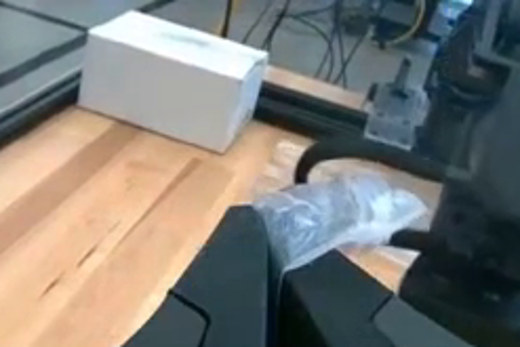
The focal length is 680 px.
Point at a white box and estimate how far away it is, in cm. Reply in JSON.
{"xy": [171, 83], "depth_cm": 64.0}
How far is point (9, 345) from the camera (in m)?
0.387
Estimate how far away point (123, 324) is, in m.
0.421
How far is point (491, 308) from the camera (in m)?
0.282
